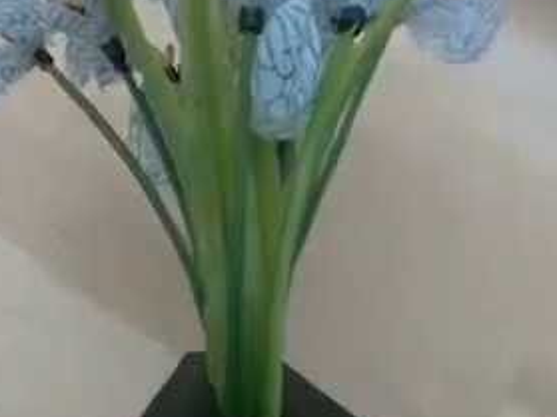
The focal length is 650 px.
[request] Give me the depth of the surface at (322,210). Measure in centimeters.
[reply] 17 cm
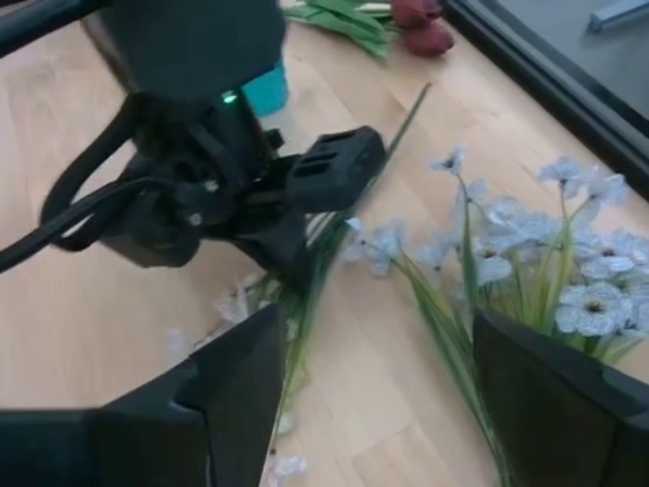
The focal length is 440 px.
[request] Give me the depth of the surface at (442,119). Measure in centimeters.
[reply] 39 cm
